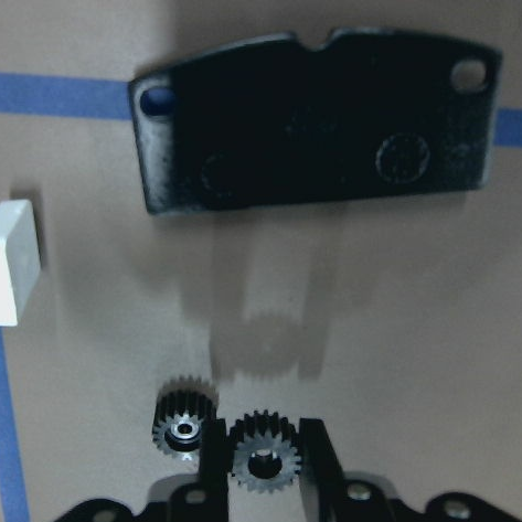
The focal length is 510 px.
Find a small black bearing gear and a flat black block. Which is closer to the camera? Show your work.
Small black bearing gear: pixel (262, 460), depth ≈ 14.7 cm
Flat black block: pixel (313, 116), depth ≈ 12.5 cm
Compare the depths: 12.5 < 14.7
Answer: flat black block
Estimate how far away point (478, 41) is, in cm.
12.8
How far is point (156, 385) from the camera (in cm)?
17.4
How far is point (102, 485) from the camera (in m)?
0.19
